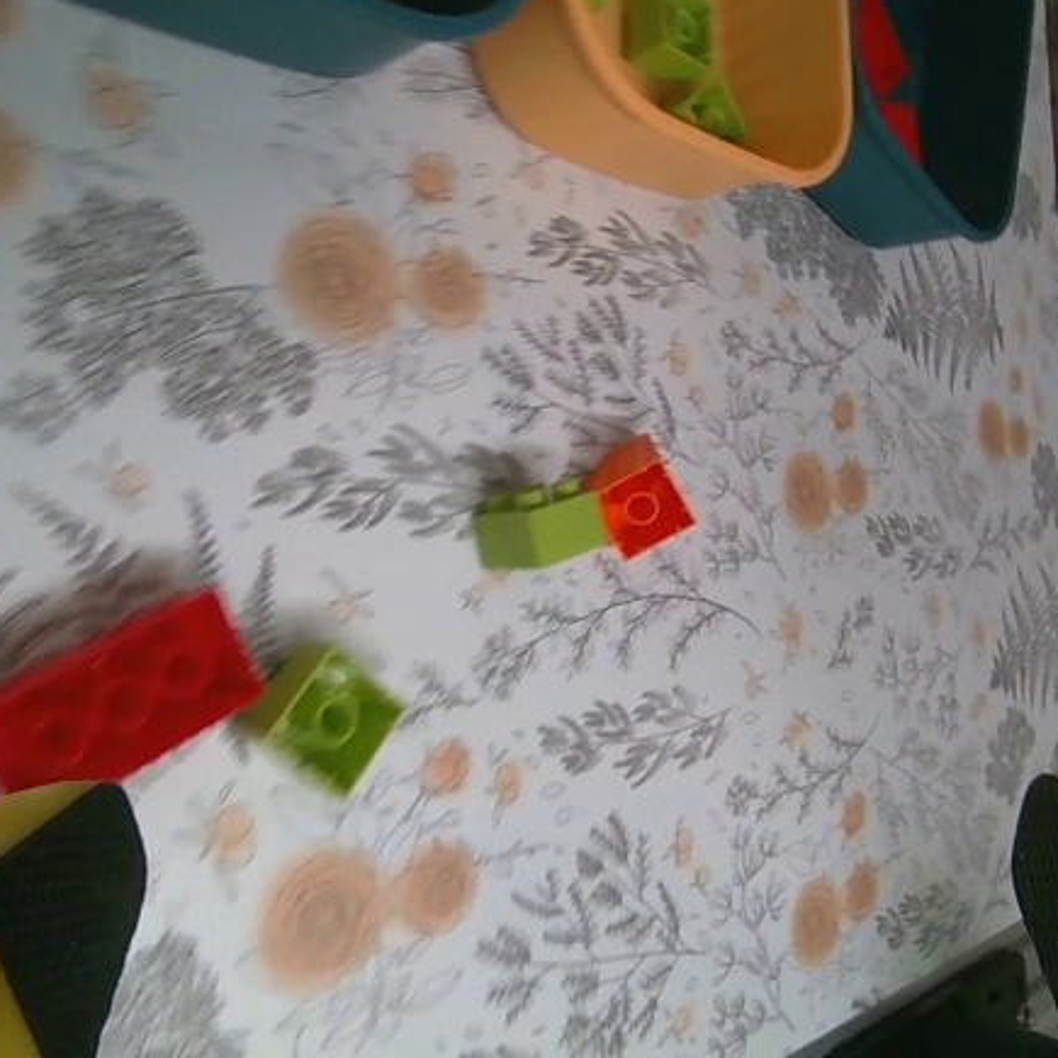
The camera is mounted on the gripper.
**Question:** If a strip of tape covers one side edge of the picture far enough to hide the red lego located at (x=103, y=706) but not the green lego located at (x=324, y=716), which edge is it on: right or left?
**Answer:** Left

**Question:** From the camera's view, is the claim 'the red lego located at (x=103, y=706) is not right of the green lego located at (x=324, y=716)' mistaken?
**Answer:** No

